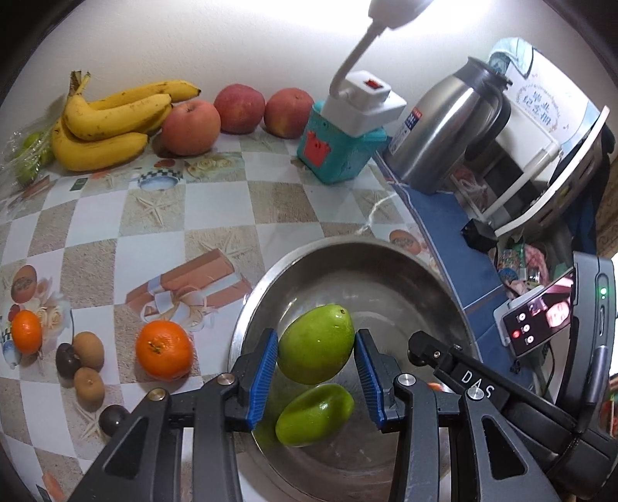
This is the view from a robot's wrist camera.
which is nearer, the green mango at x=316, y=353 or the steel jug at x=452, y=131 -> the green mango
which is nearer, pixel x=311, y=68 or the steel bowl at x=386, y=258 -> the steel bowl at x=386, y=258
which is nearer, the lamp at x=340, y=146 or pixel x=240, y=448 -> pixel x=240, y=448
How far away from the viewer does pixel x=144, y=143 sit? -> ~19.1 cm
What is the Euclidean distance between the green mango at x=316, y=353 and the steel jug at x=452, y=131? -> ~38.0 cm
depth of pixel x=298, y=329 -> ~11.2 cm
